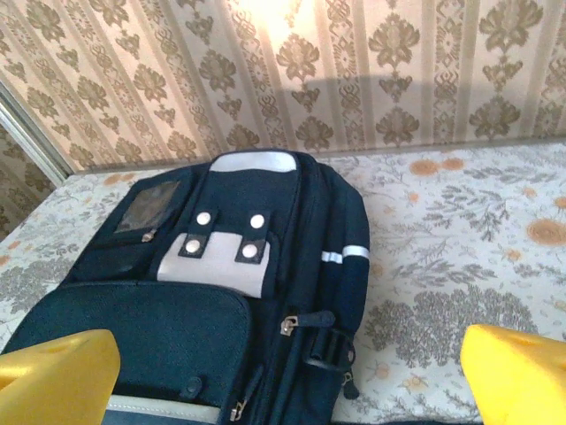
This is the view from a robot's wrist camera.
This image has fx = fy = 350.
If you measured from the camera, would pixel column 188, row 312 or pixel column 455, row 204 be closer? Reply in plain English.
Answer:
Pixel column 188, row 312 sits closer.
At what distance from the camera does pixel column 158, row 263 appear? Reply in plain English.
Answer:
Looks like 334 millimeters.
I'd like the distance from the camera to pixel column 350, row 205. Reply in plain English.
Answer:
About 370 millimeters.
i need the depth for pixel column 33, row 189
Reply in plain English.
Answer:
794 millimeters or so.
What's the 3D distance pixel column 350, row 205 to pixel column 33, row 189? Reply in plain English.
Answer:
Roughly 783 millimeters.
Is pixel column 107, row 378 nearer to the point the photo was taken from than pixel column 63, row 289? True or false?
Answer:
true
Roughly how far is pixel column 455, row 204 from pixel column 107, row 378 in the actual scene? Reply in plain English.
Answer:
approx 451 millimeters
